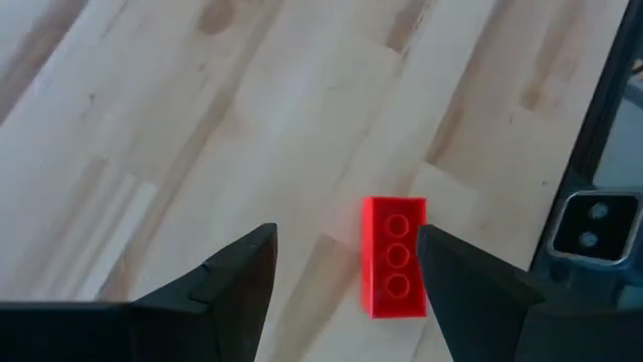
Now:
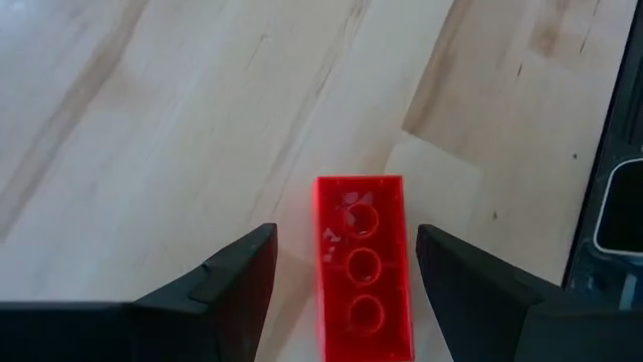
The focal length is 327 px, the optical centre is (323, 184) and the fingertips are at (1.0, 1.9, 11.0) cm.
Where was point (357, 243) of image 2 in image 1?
[394, 241]
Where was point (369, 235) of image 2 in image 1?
[402, 236]
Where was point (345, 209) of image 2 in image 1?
[387, 219]
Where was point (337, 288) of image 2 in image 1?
[380, 269]
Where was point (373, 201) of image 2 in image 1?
[405, 214]
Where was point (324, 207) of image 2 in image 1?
[373, 217]
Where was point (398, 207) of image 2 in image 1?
[422, 218]
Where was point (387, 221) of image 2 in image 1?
[414, 227]
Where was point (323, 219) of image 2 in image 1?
[376, 226]
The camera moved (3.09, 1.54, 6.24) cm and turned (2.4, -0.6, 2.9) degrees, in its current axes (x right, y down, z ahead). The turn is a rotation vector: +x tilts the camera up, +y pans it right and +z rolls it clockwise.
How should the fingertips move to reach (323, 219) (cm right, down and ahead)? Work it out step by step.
Same point in image 1: (376, 226)
Lens distortion: small
Without the rotation = (376, 226) rotated by (-2.4, 0.6, -2.9) degrees = (382, 237)
Disparity in x = 382 - 323 = 59 px
Pixels from centre = 382 - 323 = 59 px
Depth = (focal length · move right - pixels from centre · move ahead) / disparity = (327 · 3.09 - 59 · 6.24) / 59 = (1010.43 - 368.16) / 59 = 642.27 / 59 = 10.9 cm
Right of the camera = (x - centre x) · depth / focal length = (323 - 323) · 10.9 / 327 = 0.0 cm
Down from the camera = (y - centre y) · depth / focal length = (219 - 184) · 10.9 / 327 = 1.2 cm
From the fingertips = (right, down, depth) - fingertips = (0.0, 1.2, 10.9) - (1.0, 1.9, 11.0) = (-1.0, -0.7, -0.1) cm
Between the fingers? yes
